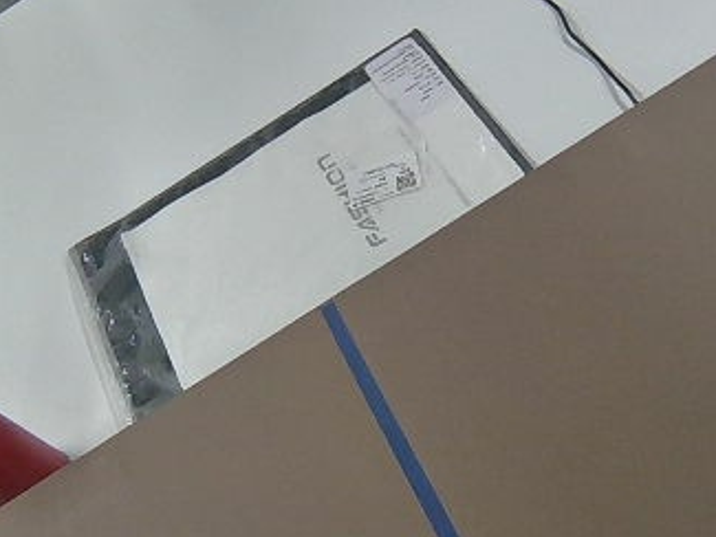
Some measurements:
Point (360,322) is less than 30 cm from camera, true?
nope
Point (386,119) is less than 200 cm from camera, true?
yep
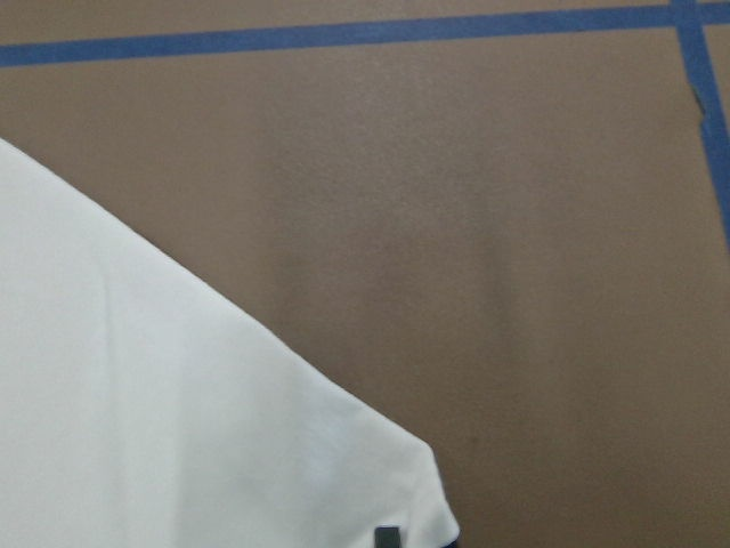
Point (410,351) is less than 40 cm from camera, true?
yep
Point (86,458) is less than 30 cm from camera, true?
yep
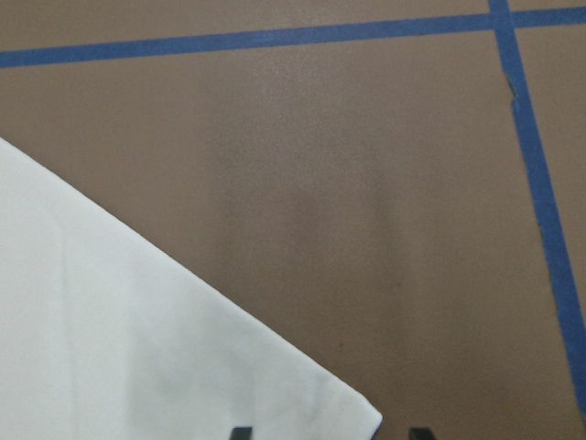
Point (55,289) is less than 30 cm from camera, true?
yep
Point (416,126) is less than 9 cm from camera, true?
nope
